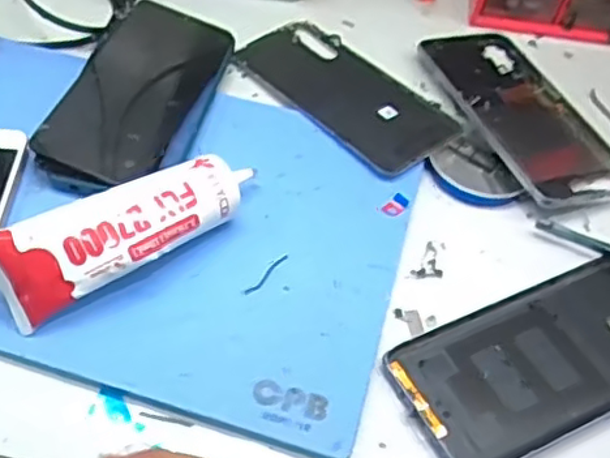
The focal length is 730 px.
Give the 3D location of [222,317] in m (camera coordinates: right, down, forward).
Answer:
(-0.044, 0.047, 0.384)

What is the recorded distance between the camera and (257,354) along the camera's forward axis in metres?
0.372

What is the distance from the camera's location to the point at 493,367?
1.274ft

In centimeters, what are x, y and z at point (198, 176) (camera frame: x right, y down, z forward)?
(-5.8, -2.8, 39.6)

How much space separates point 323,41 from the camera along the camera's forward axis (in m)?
0.552

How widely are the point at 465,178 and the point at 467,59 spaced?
11.2 centimetres

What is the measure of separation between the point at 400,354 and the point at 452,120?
0.608 feet

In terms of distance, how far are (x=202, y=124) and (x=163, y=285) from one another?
0.422 ft

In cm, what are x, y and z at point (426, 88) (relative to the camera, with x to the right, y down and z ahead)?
(8.3, -9.7, 53.1)

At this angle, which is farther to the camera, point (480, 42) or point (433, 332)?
point (480, 42)

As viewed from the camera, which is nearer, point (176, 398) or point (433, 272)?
point (176, 398)

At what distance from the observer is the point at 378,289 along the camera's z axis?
412 mm

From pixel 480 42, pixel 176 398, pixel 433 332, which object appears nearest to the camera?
pixel 176 398

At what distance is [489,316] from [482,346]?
0.020m

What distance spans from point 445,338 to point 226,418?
128 mm

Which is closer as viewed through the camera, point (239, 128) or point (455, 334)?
point (455, 334)

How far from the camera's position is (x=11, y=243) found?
347 millimetres

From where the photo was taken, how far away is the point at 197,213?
15.25 inches

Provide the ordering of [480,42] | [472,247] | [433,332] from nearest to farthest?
1. [433,332]
2. [472,247]
3. [480,42]

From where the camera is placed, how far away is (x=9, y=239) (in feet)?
1.139

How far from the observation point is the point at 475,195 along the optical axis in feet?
1.529

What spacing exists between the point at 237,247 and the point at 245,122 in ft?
0.351

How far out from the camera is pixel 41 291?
1.161 ft
